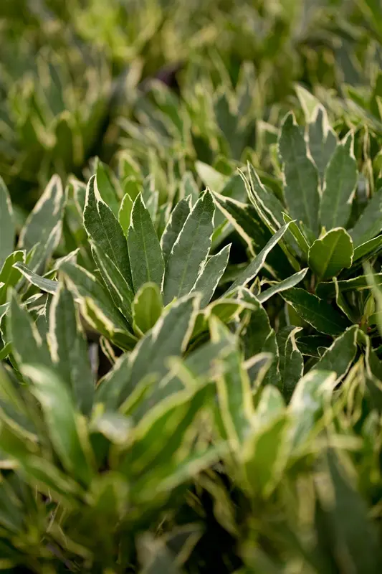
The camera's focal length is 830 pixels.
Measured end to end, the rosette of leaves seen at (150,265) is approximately 15.4 cm.
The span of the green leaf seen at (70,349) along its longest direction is 6.5 cm.
